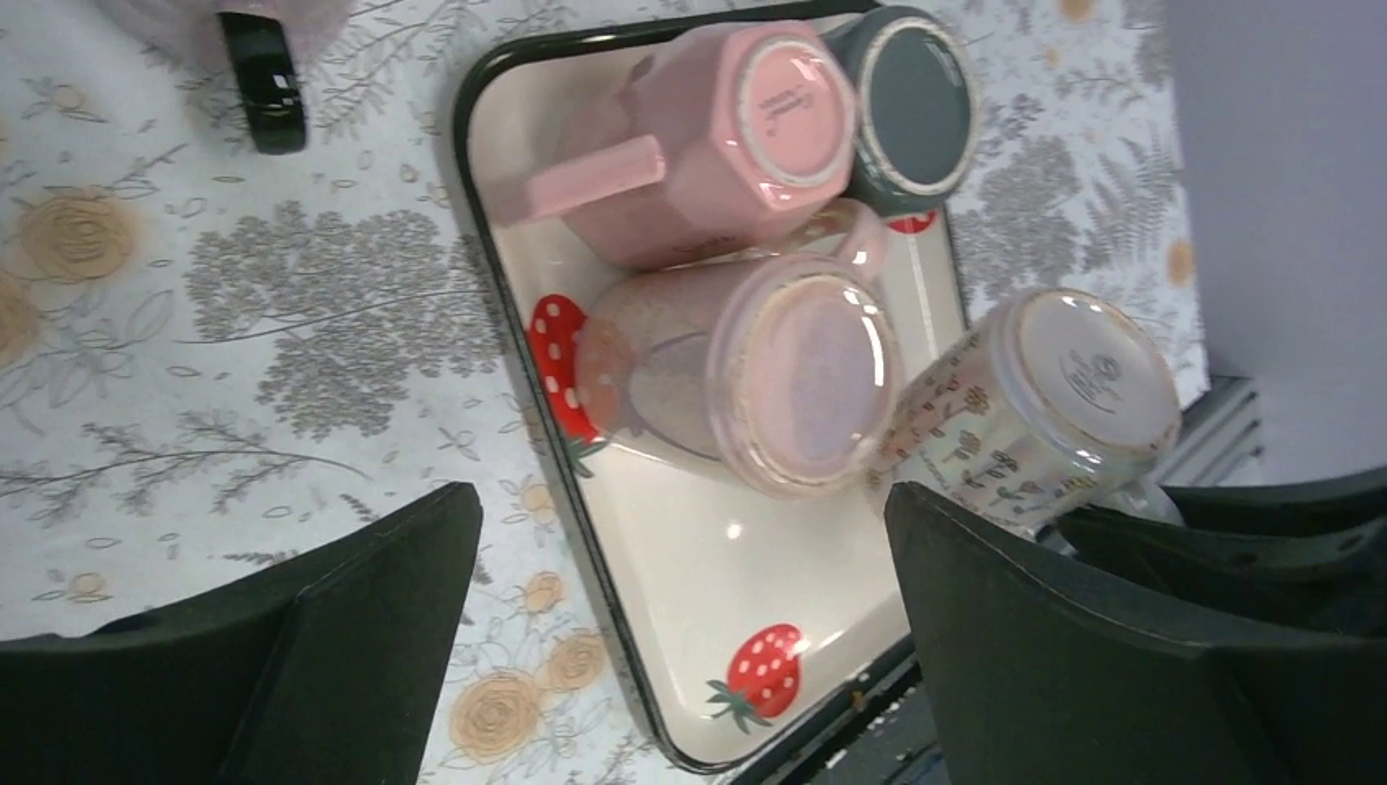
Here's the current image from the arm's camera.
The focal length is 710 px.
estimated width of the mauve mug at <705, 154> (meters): 0.07
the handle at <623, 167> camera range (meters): 0.23
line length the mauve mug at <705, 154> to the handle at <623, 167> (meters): 0.03
